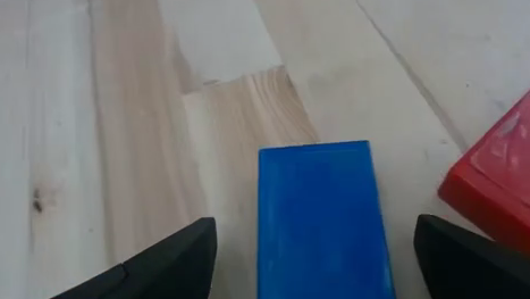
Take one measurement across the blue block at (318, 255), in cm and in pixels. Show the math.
Physical span ≈ 3.3 cm
Edge pixels: (258, 255), (387, 255)
Span in the image = 387 - 258 = 129 px
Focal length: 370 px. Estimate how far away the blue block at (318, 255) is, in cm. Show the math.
Distance from the camera = focal length * physical span / span in the image = 370 * 3.3 / 129 = 9.5 cm
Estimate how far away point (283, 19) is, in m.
0.169
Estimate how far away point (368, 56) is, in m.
0.153
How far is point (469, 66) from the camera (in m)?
0.145
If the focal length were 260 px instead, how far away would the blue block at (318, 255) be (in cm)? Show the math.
Distance from the camera = focal length * physical span / span in the image = 260 * 3.3 / 129 = 6.7 cm
